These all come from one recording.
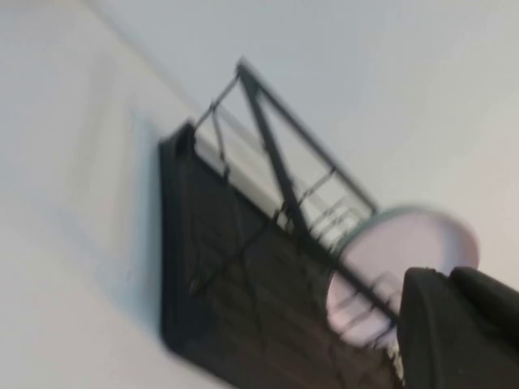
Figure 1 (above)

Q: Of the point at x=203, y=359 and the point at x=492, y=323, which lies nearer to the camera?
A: Looks like the point at x=492, y=323.
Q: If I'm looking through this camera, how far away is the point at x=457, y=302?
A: Estimated at 9.5 cm.
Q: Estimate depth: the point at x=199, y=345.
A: The point at x=199, y=345 sits about 34.0 cm away.
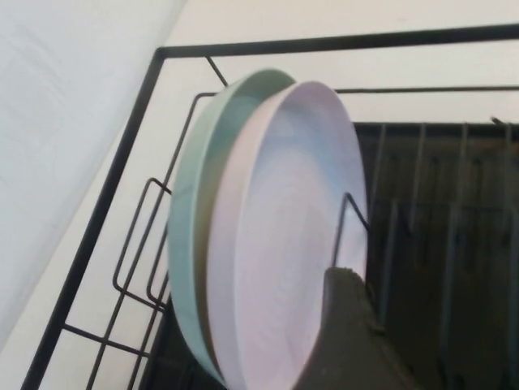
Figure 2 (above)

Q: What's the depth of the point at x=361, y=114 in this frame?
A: Its depth is about 46.0 cm.
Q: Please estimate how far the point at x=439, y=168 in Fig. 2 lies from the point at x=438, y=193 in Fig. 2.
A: approx 2.1 cm
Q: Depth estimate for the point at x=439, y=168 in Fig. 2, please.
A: About 39.6 cm from the camera.
